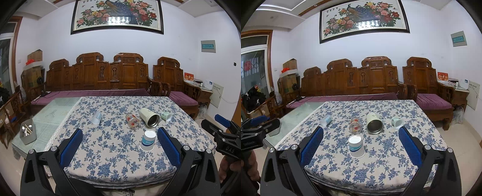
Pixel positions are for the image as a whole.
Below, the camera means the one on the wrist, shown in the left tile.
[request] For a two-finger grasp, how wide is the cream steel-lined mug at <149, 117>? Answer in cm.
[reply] I'd say 8.3 cm.
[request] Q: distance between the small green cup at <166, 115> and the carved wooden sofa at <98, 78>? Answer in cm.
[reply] roughly 132.9 cm
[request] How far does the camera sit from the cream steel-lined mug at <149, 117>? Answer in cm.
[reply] Estimated at 49.1 cm.
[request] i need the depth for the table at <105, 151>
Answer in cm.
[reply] It's roughly 37.4 cm from the lens.
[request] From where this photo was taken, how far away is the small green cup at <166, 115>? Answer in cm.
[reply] Roughly 55.0 cm.
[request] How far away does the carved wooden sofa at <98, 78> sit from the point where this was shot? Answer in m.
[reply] 1.562 m or so.
